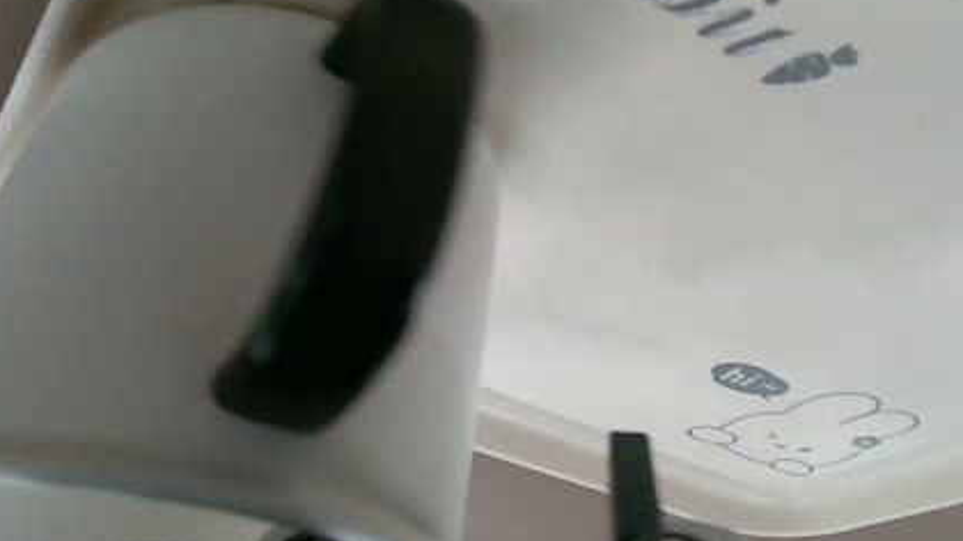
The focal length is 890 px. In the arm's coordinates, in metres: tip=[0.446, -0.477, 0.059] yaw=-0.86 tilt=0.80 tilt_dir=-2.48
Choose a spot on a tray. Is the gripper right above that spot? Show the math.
Tray: pixel (860, 191)
Going straight down, the gripper lands at: (538, 226)
Gap right in the image ≈ 0.070 m
Gap up in the image ≈ 0.017 m
Image right, in the arm's axes = (cos(yaw), sin(yaw)) = (cos(-0.86), sin(-0.86)) = (0.652, -0.758)
Image up, in the arm's axes = (-sin(yaw), cos(yaw)) = (0.758, 0.652)
Move = gap right × image right + gap up × image up = 0.070 × (0.652, -0.758) + 0.017 × (0.758, 0.652) = (0.059, -0.042) m
New position = tip + move = (0.446, -0.477) + (0.059, -0.042) = (0.505, -0.519) m
Length of the move = √(0.059² + (-0.042)²) = 0.072 m
Lined up (within 0.02 m)? 0.072 ≥ 0.02, so no
